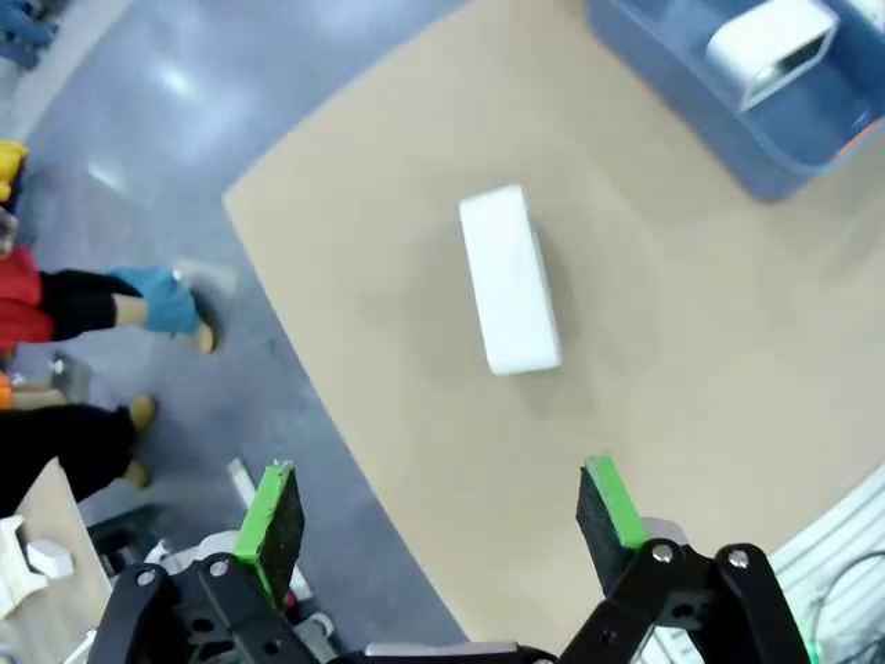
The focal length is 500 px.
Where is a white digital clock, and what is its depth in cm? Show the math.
Location: (508, 281)
Edge pixels: (492, 191), (527, 370)
Apparent size = √((527 - 492)² + (370 - 191)²) = 182 px
Real size ≈ 13.2 cm
Distance from the camera = focal length · real size / apparent size = 500 · 13.2 / 182 = 36.3 cm
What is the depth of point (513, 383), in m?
0.408
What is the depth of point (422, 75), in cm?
45.7
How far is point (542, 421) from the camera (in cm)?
39.8
